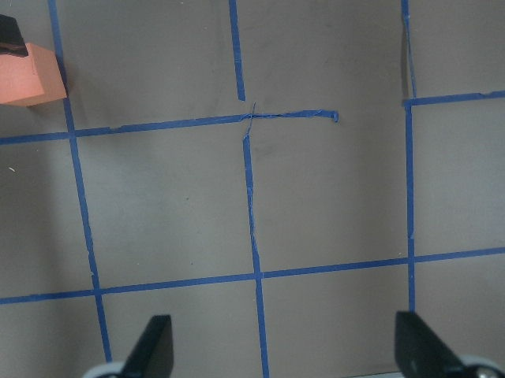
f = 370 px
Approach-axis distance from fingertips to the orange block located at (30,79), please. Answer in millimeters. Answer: 302 mm more.
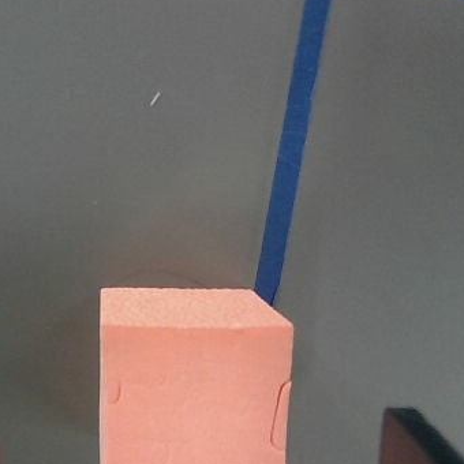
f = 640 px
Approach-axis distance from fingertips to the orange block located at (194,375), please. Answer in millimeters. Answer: 37 mm more.
